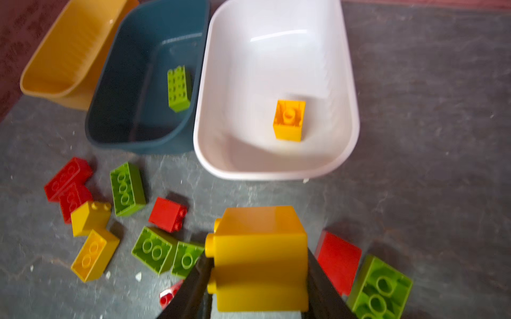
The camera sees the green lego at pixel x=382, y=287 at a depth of 16 centimeters.
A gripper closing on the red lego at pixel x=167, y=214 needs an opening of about 4 centimeters.
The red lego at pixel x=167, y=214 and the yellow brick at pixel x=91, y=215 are 11 centimeters apart.
